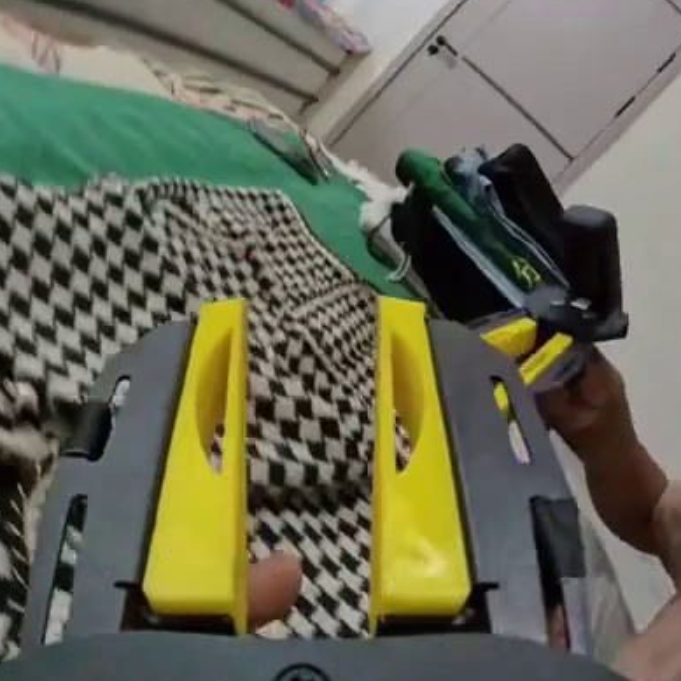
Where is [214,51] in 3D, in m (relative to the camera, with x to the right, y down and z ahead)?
(-0.492, -1.131, 1.695)

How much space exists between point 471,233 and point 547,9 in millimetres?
2203

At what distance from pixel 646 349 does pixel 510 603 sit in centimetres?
288.4

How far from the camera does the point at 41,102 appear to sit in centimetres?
44.1

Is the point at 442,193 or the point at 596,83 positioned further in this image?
the point at 596,83

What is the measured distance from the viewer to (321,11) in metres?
2.015

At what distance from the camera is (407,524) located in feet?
0.247

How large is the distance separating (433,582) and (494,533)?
13 millimetres

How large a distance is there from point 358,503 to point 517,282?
2.081 feet

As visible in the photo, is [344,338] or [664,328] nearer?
[344,338]

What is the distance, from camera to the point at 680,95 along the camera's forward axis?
6.739 ft

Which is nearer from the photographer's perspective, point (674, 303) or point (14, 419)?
point (14, 419)

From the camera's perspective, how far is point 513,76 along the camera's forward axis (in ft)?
7.613

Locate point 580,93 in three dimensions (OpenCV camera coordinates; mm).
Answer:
(1287, -1288, 2243)

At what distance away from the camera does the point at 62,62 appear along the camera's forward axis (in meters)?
0.581

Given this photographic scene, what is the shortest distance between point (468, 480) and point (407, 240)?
0.936m

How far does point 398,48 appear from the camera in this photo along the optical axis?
244.1cm

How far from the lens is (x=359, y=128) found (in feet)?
8.647

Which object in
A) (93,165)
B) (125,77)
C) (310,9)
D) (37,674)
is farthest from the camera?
(310,9)

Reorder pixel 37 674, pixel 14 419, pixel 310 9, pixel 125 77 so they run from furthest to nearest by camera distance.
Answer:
pixel 310 9 > pixel 125 77 > pixel 14 419 > pixel 37 674

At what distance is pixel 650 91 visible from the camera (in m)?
2.125

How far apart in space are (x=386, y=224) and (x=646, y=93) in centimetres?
220.7

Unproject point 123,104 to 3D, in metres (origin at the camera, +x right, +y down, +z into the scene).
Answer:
(-0.296, -0.320, 0.585)
